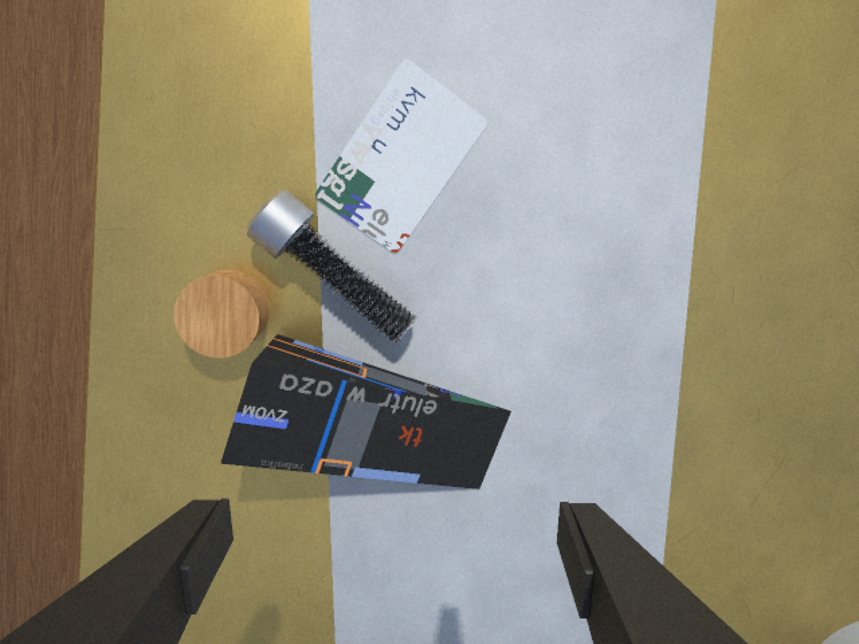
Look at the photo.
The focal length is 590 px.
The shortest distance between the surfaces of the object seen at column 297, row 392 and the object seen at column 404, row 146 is 2.6 inches.
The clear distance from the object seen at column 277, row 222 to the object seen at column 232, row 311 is 0.8 inches.
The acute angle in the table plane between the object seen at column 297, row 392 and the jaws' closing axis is 20 deg.
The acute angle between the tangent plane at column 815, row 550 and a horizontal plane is 0 deg.
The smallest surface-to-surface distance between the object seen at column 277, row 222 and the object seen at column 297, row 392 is 0.8 inches.
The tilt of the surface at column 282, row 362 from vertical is 1 deg.
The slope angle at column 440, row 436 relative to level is 22 deg.
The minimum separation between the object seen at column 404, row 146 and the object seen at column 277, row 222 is 0.4 inches.
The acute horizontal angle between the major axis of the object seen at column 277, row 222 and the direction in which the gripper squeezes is 41 deg.
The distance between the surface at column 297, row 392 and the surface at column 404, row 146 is 5.5 inches.
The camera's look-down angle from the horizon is 77 deg.
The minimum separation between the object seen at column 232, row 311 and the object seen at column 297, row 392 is 0.3 inches.
